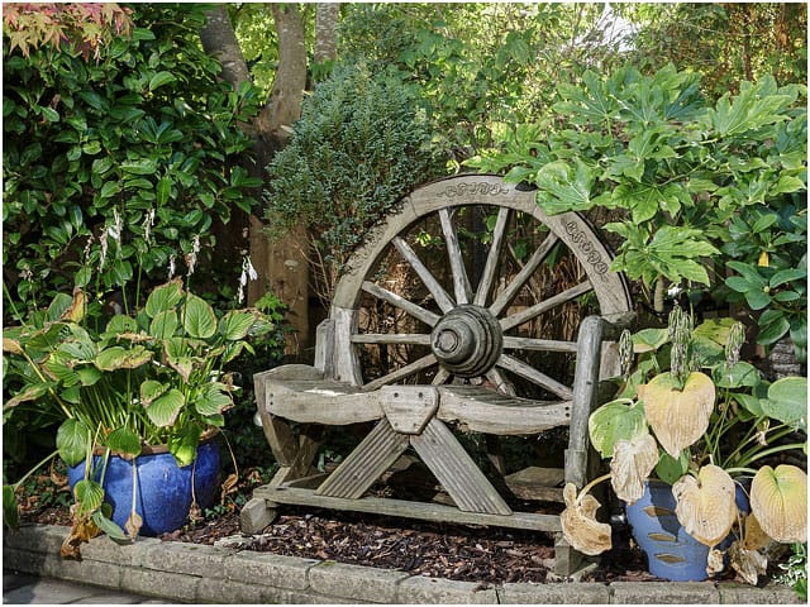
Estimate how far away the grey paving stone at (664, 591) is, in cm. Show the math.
Edges: (611, 593), (719, 593)
Real size: about 35.7 cm
Size in pixels = 719 - 611 = 108 px
Focal length: about 930 px
Distance = focal length * real size / size in pixels = 930 * 35.7 / 108 = 307.4 cm
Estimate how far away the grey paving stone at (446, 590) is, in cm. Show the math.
Edges: (396, 591), (496, 592)
Real size: about 34.7 cm
Size in pixels = sqrt((496 - 396)^2 + (592 - 591)^2) = 100 px
Distance = focal length * real size / size in pixels = 930 * 34.7 / 100 = 322.7 cm
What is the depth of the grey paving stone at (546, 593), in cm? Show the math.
Edges: (497, 593), (609, 593)
Real size: about 37.5 cm
Size in pixels = 609 - 497 = 112 px
Distance = focal length * real size / size in pixels = 930 * 37.5 / 112 = 311.4 cm
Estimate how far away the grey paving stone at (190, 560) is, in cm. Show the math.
Edges: (144, 551), (224, 561)
Real size: about 32.2 cm
Size in pixels = sqrt((224 - 144)^2 + (561 - 551)^2) = 81 px
Distance = focal length * real size / size in pixels = 930 * 32.2 / 81 = 369.7 cm
